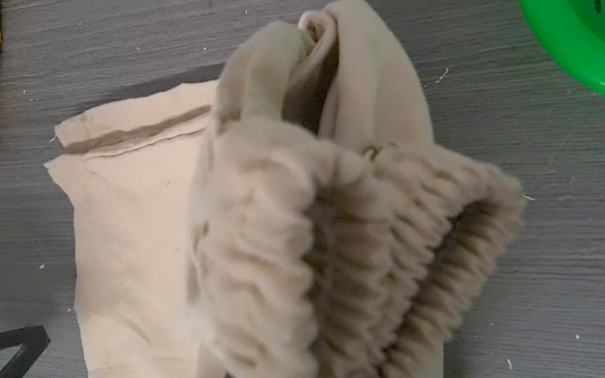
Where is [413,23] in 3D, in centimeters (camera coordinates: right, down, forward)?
(7.5, -10.6, 30.6)

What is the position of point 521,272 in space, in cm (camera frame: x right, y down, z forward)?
(13.6, 4.7, 29.6)

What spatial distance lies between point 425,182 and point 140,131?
35.8 centimetres

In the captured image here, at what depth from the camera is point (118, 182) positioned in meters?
0.404

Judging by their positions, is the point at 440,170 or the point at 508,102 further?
the point at 508,102

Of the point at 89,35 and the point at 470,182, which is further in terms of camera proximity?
the point at 89,35

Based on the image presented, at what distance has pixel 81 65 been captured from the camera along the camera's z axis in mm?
416

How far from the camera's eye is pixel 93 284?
0.420 m

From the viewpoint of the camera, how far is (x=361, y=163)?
7.0cm

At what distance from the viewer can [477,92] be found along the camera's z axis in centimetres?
29.5

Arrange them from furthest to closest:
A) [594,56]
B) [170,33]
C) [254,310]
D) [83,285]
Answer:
[83,285] > [170,33] > [594,56] > [254,310]

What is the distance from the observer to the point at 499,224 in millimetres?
82

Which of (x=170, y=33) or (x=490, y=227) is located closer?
(x=490, y=227)

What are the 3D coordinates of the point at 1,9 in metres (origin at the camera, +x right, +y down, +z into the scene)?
(-0.294, -0.166, 0.448)

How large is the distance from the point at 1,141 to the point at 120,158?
0.150 metres

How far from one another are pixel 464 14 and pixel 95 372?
399 millimetres

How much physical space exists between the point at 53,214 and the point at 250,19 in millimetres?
251

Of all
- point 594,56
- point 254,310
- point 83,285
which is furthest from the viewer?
point 83,285

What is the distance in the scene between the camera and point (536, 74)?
282 millimetres

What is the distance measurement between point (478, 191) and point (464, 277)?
0.015 metres

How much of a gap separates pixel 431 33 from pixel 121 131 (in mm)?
264

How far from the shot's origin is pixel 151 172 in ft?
1.279

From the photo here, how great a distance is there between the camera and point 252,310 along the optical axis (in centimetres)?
6.9
